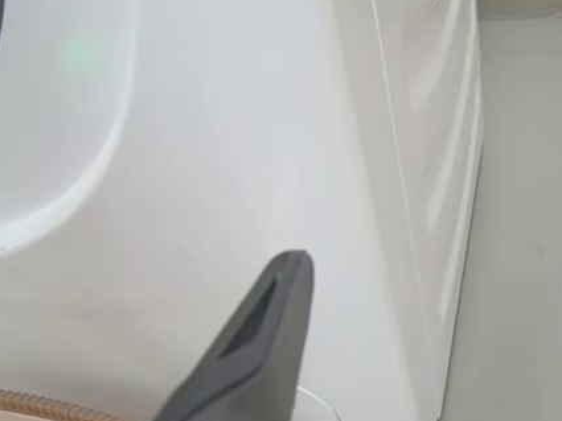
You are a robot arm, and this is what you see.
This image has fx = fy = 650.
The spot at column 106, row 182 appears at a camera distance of 332 mm.
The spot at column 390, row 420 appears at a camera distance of 405 mm.
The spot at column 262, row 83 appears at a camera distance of 265 mm.
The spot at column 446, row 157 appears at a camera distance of 478 mm.
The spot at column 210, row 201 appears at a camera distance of 319 mm.
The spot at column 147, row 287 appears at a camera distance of 380 mm.
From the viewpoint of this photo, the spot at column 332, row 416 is 420 mm away.
